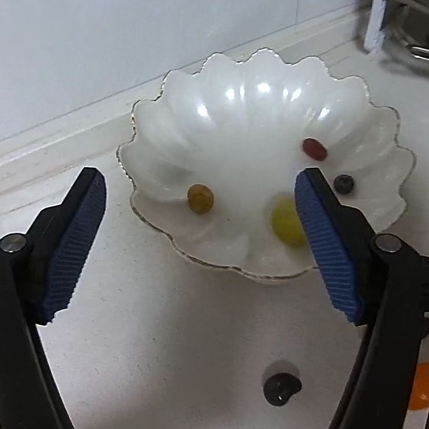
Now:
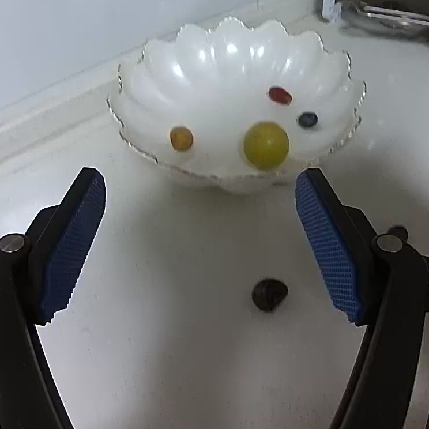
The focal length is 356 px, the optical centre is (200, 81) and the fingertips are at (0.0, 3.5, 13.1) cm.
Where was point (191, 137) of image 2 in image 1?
[211, 198]
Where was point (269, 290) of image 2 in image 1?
[282, 386]
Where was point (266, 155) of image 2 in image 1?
[296, 235]
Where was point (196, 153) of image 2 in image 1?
[215, 217]
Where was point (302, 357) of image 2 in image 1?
out of view
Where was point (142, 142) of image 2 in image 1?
[155, 196]
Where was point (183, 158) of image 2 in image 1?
[200, 222]
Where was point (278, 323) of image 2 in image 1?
[287, 414]
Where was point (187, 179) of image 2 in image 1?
[206, 267]
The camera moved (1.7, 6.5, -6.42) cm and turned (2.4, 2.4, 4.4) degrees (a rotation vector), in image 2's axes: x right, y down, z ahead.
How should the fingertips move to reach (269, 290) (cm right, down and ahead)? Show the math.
In image 1: (282, 386)
Lens distortion: too large to triangulate
Estimated depth ~ 24.5 cm
Right of the camera ~ 5.5 cm
Down from the camera ~ 16.7 cm
Offset = (right, down, depth) - fingertips = (5.5, 16.7, 24.5) - (0.0, 3.5, 13.1) = (5.5, 13.2, 11.4) cm
Would closing now pinch that exact spot? no
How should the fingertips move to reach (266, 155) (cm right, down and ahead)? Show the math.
In image 1: (296, 235)
Lens distortion: too large to triangulate
Estimated depth ~ 34.7 cm
Right of the camera ~ 6.5 cm
Down from the camera ~ 7.4 cm
Offset = (right, down, depth) - fingertips = (6.5, 7.4, 34.7) - (0.0, 3.5, 13.1) = (6.5, 3.9, 21.6) cm
Would closing now pinch that exact spot? no
